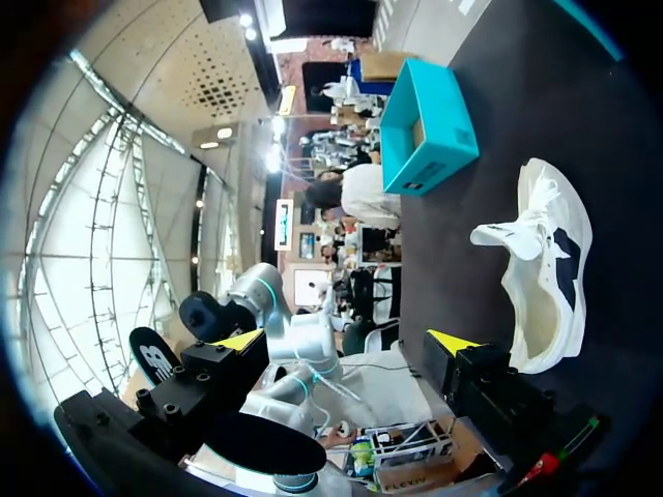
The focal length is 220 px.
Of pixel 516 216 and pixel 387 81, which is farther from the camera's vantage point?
pixel 387 81

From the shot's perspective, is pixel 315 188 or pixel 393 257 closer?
pixel 315 188

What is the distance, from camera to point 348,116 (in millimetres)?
4209

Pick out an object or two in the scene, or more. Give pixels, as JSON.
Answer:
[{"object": "shoe", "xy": [544, 268]}]

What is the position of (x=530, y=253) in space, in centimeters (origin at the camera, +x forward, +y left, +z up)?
(15.1, -17.4, 0.2)

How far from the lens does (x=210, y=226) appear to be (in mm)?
5242

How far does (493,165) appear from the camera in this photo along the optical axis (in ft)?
1.128

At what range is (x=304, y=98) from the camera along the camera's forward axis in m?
4.946

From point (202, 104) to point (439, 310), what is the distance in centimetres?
679.8

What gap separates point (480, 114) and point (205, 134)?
21.563ft

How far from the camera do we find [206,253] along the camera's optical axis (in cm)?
521.0

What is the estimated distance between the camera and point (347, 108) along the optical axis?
4131 mm

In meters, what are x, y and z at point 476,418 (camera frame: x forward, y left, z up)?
(0.049, -0.045, -0.056)

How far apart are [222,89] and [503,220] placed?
622.4 centimetres

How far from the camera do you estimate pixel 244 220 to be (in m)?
5.765

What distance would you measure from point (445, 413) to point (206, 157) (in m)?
6.955

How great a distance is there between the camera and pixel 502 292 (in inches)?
13.16

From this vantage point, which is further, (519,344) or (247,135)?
(247,135)
